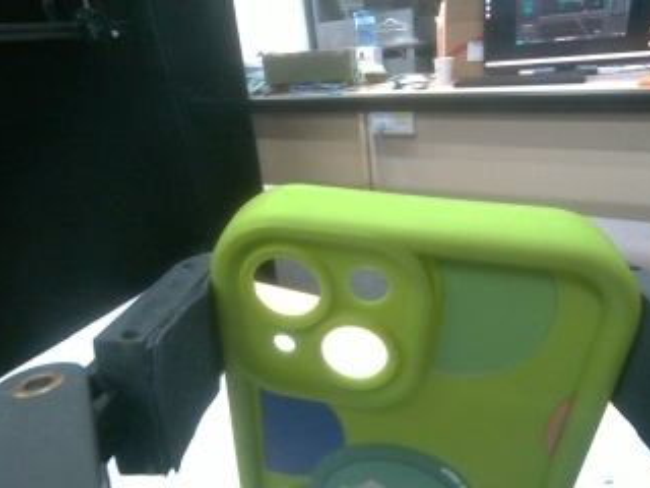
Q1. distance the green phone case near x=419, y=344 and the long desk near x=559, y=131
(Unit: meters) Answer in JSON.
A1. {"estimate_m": 1.528}

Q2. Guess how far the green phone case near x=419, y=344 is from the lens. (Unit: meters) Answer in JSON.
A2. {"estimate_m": 0.080}

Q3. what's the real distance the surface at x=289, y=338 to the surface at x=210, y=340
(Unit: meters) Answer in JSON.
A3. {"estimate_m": 0.015}

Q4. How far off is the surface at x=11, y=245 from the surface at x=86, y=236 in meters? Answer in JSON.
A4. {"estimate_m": 0.201}

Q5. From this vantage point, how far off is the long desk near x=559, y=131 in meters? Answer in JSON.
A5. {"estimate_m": 1.361}

